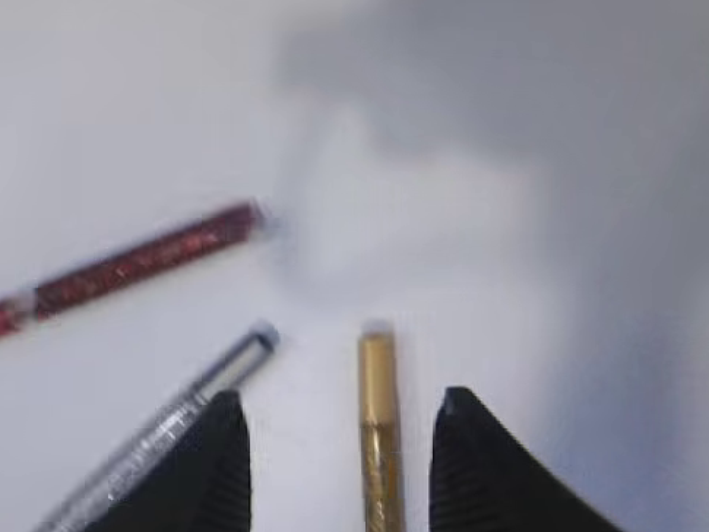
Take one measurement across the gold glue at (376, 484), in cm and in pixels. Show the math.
Physical span ≈ 1.4 cm
Endpoints: (363, 485), (401, 483)
Span in pixels = sqrt((401 - 363)^2 + (485 - 483)^2) = 38 px
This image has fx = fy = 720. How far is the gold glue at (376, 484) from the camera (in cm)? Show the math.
Depth = focal length * physical span / span in pixels = 720 * 1.4 / 38 = 26.5 cm
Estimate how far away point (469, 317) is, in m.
0.265
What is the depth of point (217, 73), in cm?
26.6
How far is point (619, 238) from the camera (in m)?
0.258
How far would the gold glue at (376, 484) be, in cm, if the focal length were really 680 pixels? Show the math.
Depth = focal length * physical span / span in pixels = 680 * 1.4 / 38 = 25.1 cm
